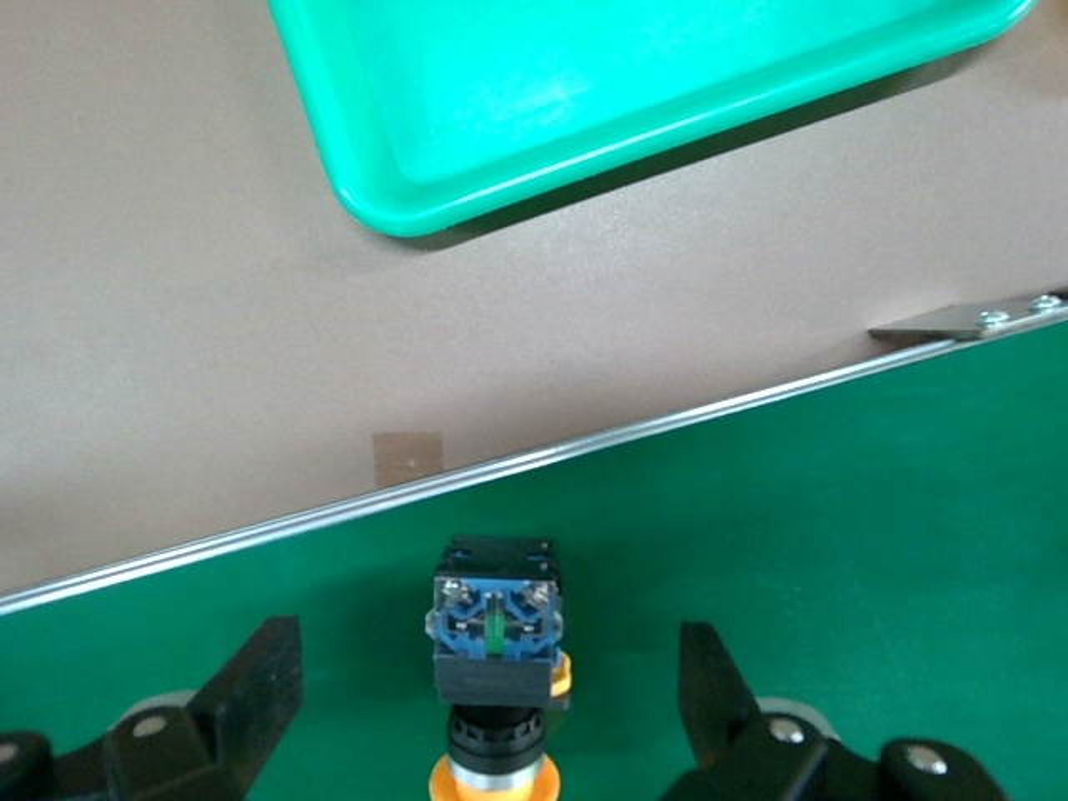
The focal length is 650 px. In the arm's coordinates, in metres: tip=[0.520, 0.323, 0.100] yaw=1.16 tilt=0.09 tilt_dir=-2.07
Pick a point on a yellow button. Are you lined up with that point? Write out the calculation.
Yellow button: at (498, 659)
Spot straight below the gripper: (495, 638)
Gap right in the image ≈ 0.003 m
Gap up in the image ≈ 0.003 m
Image right, in the arm's axes = (cos(yaw), sin(yaw)) = (cos(1.16), sin(1.16)) = (0.399, 0.917)
Image up, in the arm's axes = (-sin(yaw), cos(yaw)) = (-0.917, 0.399)
Move = gap right × image right + gap up × image up = 0.003 × (0.399, 0.917) + 0.003 × (-0.917, 0.399) = (-0.002, 0.004) m
Goal = tip + move = (0.520, 0.323) + (-0.002, 0.004) = (0.518, 0.327) m
Distance to move = √((-0.002)² + 0.004²) = 0.004 m
Lined up (within 0.02 m)? 0.004 < 0.02, so yes
